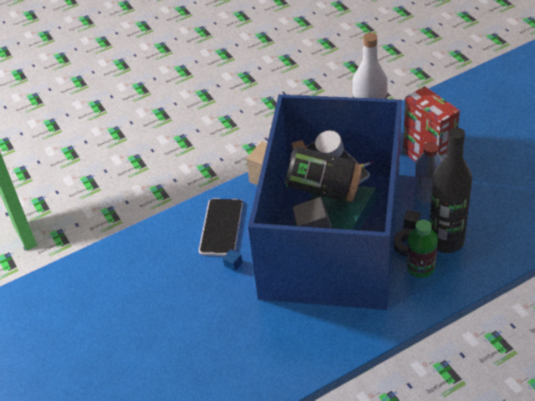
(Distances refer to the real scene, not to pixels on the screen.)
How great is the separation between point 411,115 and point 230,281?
1.775 feet

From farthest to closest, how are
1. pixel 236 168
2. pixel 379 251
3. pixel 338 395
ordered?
pixel 236 168, pixel 338 395, pixel 379 251

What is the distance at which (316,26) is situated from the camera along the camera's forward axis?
3.920 meters

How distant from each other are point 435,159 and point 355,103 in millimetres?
202

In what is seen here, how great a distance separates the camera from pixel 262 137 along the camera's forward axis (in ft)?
11.350

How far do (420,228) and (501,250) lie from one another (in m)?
0.222

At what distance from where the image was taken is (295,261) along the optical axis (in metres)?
1.742

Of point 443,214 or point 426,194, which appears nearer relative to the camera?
point 443,214

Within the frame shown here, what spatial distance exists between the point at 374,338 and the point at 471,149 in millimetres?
572

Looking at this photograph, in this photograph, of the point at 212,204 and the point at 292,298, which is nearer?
the point at 292,298

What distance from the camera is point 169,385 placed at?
172.6 centimetres

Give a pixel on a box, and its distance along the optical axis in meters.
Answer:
(427,122), 1.969 meters

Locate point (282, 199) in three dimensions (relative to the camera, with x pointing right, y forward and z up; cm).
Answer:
(3.4, 203.4, 0.3)

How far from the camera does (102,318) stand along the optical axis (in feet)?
6.059

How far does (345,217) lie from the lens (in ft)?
5.995

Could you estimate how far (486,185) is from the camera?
79.52 inches

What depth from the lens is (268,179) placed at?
1836 millimetres

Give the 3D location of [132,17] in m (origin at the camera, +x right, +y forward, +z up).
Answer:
(-0.599, 4.071, 0.814)
